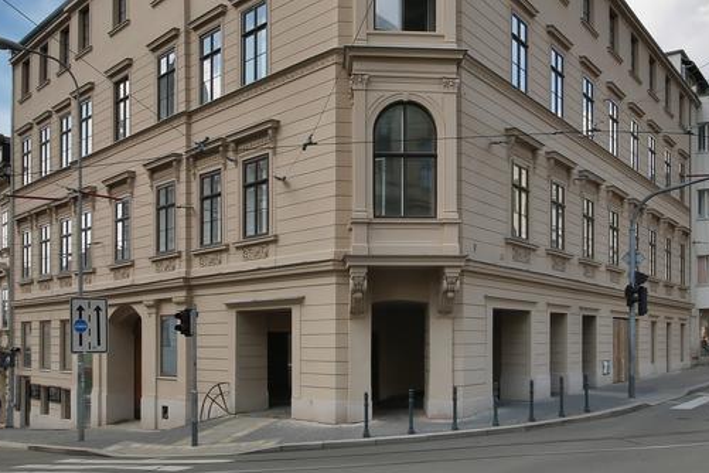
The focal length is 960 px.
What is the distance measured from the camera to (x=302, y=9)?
2214 centimetres

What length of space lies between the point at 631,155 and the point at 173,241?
18853mm

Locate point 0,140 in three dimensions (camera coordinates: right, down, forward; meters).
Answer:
(-17.17, -4.66, 46.47)

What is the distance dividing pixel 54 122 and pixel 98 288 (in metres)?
8.06

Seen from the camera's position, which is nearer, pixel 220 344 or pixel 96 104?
pixel 220 344

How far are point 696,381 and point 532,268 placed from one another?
38.6ft

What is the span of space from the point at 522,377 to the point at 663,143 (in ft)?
64.6

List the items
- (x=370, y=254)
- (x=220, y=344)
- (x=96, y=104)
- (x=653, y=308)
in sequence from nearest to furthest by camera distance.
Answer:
(x=370, y=254) → (x=220, y=344) → (x=96, y=104) → (x=653, y=308)

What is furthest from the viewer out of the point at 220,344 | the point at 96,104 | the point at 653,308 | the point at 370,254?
the point at 653,308

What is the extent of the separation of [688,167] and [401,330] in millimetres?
25205

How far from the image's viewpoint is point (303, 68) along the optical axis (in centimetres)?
2199

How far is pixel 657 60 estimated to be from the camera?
41007 millimetres

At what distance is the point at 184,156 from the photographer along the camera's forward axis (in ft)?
86.7

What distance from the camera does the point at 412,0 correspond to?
837 inches

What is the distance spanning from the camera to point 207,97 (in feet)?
85.6

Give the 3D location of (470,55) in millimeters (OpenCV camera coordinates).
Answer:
(2660, -4130, 21627)

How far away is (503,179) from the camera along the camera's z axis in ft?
77.7

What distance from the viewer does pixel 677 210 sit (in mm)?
44388

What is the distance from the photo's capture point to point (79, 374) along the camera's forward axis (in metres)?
23.2

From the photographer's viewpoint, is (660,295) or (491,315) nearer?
(491,315)

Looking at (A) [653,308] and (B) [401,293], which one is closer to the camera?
(B) [401,293]

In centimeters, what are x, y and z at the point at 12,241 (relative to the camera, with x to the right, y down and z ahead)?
(-1374, 16, 3881)

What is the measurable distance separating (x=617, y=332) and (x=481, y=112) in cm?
1490
